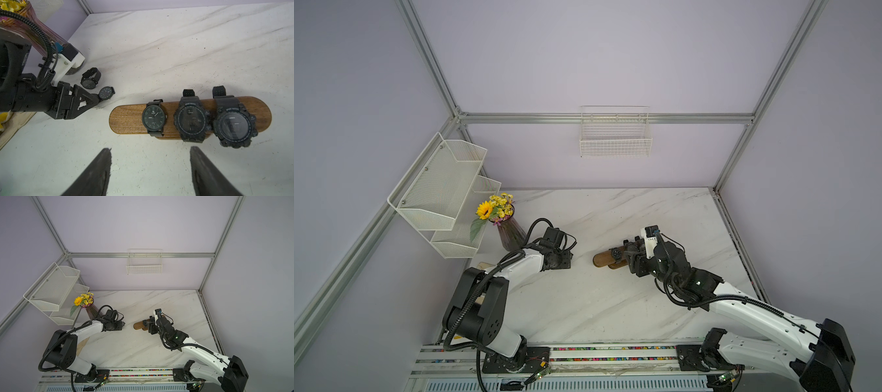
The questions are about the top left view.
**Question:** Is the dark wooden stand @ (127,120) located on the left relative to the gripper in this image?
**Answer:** yep

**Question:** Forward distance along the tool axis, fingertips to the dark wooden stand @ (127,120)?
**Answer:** about 113 millimetres

